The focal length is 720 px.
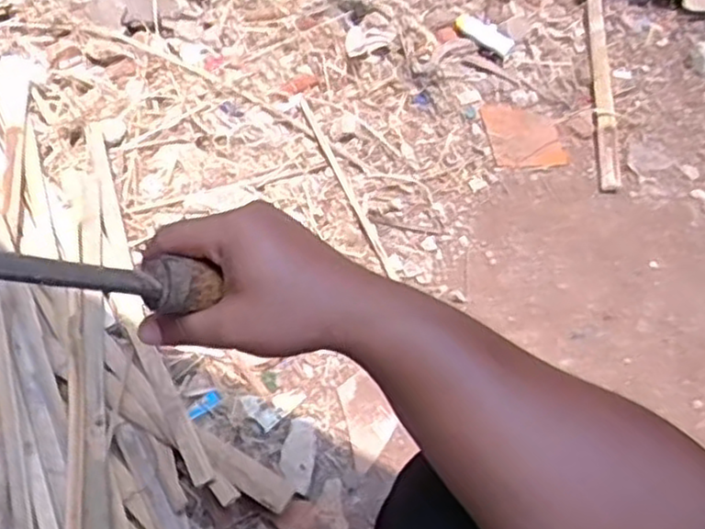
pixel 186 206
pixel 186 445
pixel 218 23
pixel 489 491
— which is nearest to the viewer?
pixel 489 491

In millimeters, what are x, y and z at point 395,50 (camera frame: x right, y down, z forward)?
(76, -383, 1301)

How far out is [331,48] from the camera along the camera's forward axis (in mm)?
1321

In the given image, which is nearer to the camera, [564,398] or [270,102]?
[564,398]

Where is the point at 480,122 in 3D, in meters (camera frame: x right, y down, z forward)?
(0.229, -0.254, 1.298)

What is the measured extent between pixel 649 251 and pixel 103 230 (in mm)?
813

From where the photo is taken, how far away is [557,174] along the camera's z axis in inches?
48.21

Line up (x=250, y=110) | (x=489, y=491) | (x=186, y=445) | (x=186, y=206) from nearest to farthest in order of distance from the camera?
(x=489, y=491) < (x=186, y=445) < (x=186, y=206) < (x=250, y=110)

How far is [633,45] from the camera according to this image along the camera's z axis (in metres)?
1.512

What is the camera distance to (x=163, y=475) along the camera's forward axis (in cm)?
82.3

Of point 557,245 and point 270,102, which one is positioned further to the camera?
point 270,102

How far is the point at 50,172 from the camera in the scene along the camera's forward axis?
42.97 inches

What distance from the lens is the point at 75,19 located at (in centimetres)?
130.1

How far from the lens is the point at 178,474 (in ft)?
2.734

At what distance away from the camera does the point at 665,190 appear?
123.3cm

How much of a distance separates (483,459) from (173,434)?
1.774 ft

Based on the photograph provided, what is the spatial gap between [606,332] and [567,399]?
69.0cm

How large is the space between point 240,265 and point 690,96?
1.273 metres

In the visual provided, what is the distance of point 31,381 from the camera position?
852mm

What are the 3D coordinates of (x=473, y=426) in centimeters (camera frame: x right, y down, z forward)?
(6.3, 8.4, 37.7)

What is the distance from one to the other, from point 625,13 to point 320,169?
853mm

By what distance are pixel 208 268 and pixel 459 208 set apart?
0.810 metres

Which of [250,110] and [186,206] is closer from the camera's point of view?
[186,206]
